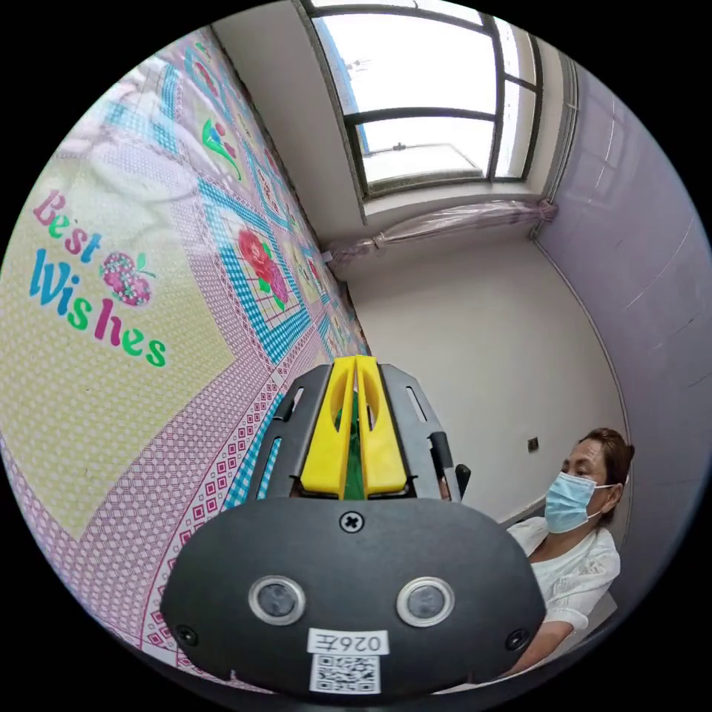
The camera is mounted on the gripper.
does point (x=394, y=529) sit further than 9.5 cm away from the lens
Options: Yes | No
No
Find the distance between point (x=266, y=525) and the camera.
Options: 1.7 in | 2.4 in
1.7 in
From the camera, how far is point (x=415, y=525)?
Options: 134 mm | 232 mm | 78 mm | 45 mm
45 mm
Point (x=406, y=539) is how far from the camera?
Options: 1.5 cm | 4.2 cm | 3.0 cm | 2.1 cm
4.2 cm
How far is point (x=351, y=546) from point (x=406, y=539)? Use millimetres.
14 mm
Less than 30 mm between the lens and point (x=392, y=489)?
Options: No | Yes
No
